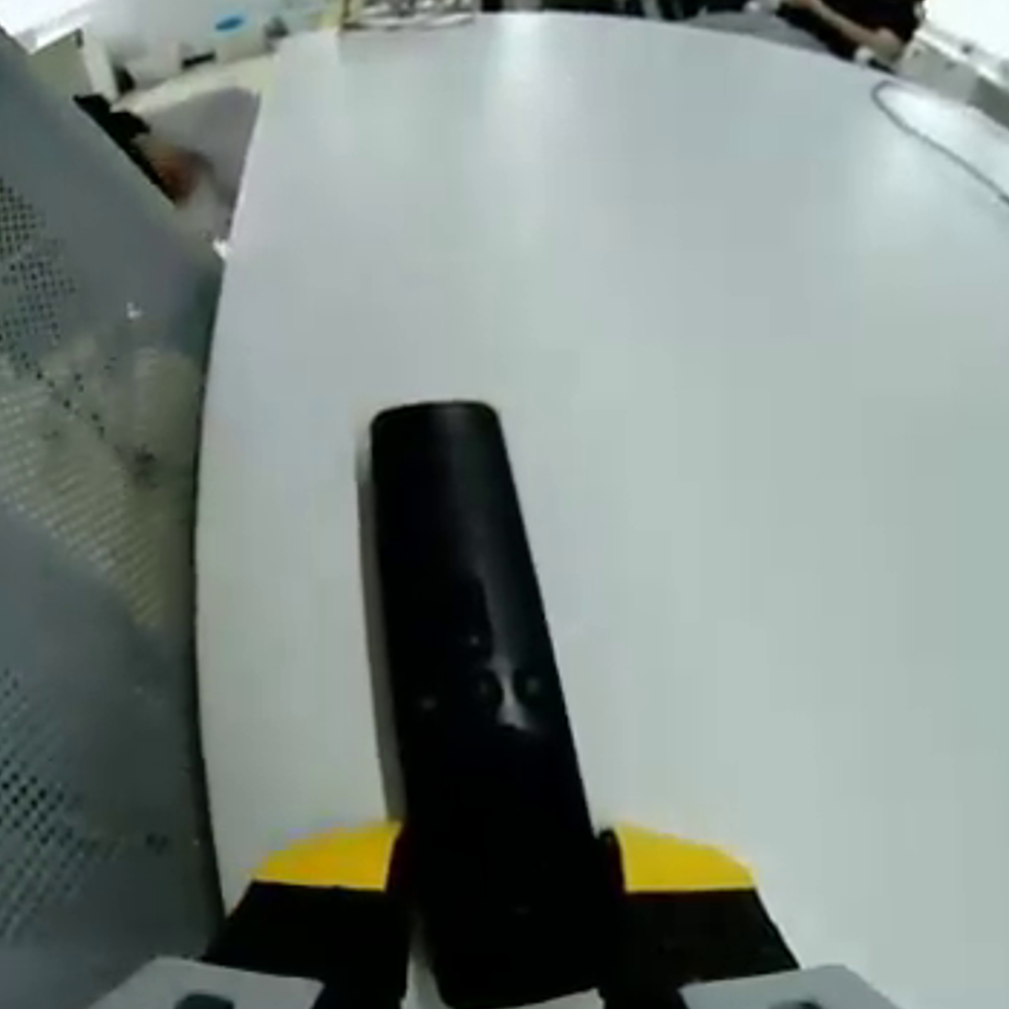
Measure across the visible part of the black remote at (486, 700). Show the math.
Actual size ≈ 3.5 cm
Edges: (395, 721), (558, 684)
Apparent size = sqrt((558 - 395)^2 + (721 - 684)^2) = 167 px
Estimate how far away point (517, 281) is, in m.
0.222
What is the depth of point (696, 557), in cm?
16.2
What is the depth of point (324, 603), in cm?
15.3
